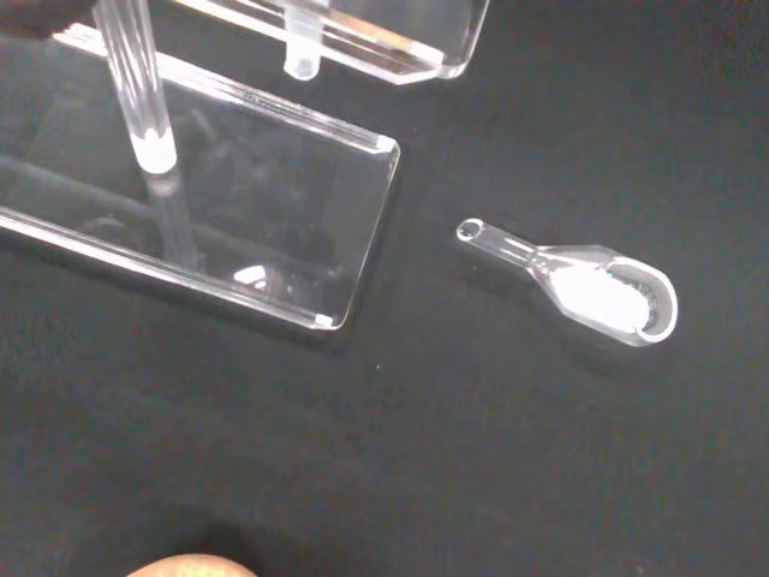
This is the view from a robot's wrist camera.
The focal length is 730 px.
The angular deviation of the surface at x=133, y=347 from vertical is 90°.
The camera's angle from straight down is 19°.
